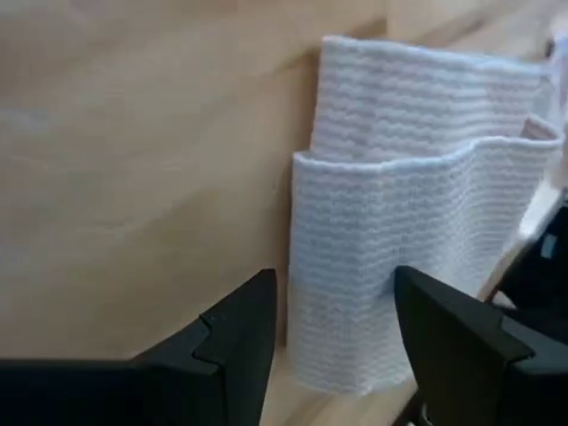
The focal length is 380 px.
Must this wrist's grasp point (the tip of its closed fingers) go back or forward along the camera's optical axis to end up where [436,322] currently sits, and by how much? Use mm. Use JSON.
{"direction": "back", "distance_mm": 32}

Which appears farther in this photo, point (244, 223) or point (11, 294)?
point (244, 223)

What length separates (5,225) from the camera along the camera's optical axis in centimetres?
6.6

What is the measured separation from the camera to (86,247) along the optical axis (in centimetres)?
7.7

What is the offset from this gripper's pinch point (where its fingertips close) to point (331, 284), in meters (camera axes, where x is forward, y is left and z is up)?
(0.004, 0.000, -0.001)

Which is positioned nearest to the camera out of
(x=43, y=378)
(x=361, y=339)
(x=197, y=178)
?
(x=43, y=378)

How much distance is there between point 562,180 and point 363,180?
0.400 m

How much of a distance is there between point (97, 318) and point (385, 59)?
0.297ft

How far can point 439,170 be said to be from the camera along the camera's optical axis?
10.2cm

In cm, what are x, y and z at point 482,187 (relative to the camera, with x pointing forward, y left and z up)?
(11.9, -6.3, 0.8)

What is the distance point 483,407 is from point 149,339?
74 mm

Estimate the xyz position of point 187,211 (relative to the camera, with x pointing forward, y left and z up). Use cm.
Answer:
(9.0, 2.2, 0.0)

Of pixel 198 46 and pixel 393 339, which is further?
pixel 393 339

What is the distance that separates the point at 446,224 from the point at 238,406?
0.080 m

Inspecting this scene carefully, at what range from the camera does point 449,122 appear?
0.103m

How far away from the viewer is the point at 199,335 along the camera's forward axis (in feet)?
0.213

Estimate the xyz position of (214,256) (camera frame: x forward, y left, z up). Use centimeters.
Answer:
(10.0, 1.8, -1.1)

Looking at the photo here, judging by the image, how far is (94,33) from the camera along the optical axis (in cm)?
6.6

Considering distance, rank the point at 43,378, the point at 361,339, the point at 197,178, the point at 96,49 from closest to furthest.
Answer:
the point at 43,378 → the point at 96,49 → the point at 197,178 → the point at 361,339

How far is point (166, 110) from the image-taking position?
0.259ft

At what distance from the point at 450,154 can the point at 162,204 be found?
77 millimetres

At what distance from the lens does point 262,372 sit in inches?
3.13

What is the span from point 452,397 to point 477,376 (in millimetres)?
11

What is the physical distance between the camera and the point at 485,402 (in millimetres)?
61

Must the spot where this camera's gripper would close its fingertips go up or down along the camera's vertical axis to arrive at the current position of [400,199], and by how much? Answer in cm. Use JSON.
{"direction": "up", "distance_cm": 2.4}

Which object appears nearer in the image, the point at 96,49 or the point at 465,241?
the point at 96,49

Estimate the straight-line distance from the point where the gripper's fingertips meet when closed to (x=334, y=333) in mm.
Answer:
21
